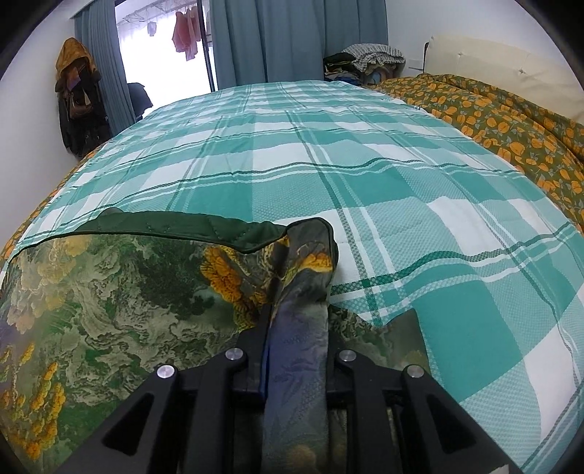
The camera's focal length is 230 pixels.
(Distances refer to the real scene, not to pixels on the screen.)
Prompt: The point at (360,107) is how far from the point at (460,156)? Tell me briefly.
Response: It comes to 32.3 centimeters.

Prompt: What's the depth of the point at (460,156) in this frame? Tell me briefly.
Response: Around 26.6 centimeters.

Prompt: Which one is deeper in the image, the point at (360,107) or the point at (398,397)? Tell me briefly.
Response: The point at (360,107) is further.

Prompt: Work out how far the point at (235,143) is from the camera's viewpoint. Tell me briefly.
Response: Estimated at 31.2 centimeters.

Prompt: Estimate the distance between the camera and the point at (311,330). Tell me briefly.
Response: Close to 8.6 centimeters.

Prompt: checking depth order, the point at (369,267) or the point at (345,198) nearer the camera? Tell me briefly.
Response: Going with the point at (369,267).

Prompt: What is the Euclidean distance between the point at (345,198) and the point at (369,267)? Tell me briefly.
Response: Roughly 7.8 centimeters in a straight line.

